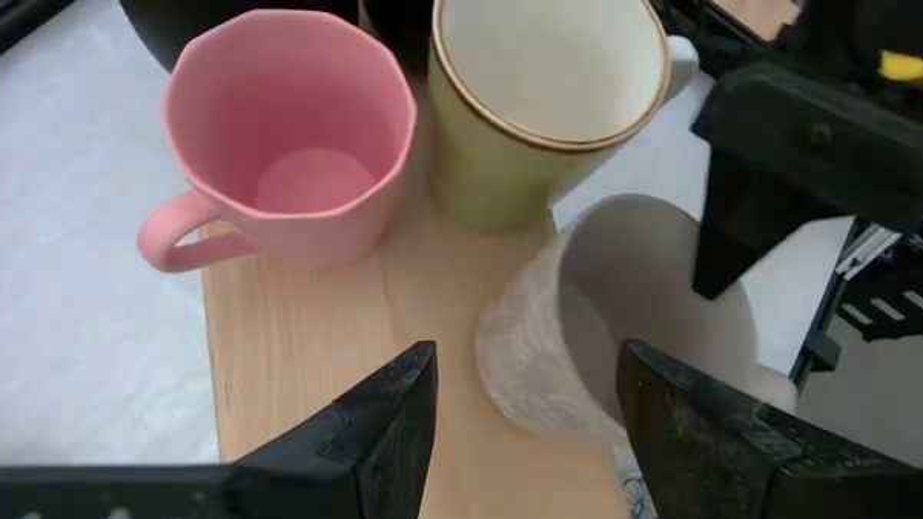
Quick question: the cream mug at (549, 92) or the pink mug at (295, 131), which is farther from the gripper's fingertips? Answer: The pink mug.
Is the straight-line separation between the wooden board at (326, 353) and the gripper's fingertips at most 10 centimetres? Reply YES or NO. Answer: NO.
